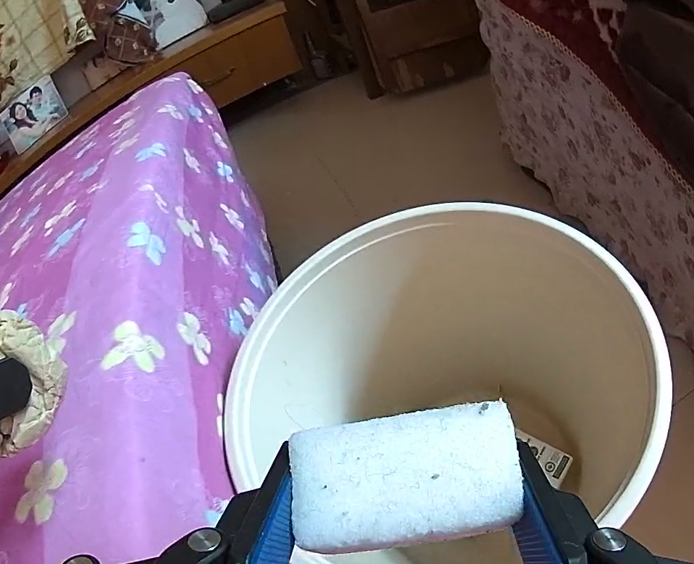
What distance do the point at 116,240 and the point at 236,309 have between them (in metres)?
0.134

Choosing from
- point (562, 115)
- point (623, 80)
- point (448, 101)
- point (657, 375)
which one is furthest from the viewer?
point (448, 101)

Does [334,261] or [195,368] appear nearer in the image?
[195,368]

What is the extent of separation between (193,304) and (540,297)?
10.03 inches

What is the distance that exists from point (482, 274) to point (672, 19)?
30.0 centimetres

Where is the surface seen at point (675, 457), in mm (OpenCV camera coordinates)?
(421, 215, 428)

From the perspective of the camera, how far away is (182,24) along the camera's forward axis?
136.8 centimetres

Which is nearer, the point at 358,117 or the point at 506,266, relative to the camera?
the point at 506,266

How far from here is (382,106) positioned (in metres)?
1.314

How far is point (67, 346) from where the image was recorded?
0.227m

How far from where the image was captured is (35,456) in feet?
0.581

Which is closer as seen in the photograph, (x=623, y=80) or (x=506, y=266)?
(x=506, y=266)

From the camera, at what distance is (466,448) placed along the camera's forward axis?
93mm

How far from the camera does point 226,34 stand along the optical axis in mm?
1228

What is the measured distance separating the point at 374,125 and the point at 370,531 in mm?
1263

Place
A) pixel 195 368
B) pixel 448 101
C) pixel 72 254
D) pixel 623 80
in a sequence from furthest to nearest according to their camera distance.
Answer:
pixel 448 101
pixel 623 80
pixel 72 254
pixel 195 368

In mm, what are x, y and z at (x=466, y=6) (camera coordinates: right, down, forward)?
(334, -860, 1153)

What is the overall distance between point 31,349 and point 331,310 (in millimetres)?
237

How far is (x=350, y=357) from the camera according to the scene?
1.249 ft

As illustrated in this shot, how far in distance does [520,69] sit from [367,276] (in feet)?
1.752

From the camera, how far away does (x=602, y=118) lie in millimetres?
478

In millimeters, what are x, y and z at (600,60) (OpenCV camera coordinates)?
(278, -268, 410)

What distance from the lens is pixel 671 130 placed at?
0.310 meters
